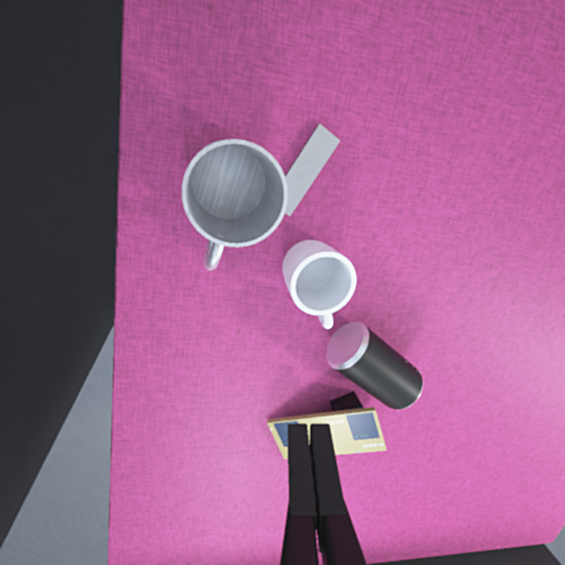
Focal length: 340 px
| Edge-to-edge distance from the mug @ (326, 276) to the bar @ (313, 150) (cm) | 3.4 |
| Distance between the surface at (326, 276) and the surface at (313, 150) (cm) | 14.3 |
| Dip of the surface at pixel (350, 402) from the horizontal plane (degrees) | 90 |
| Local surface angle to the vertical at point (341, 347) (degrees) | 0 |
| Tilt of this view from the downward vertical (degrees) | 25 |
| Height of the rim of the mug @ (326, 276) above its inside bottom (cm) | 5.1 |
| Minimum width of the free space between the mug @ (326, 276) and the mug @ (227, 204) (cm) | 5.6 |
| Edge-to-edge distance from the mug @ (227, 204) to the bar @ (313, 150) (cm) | 0.5 |
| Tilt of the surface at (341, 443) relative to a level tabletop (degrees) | 20 |
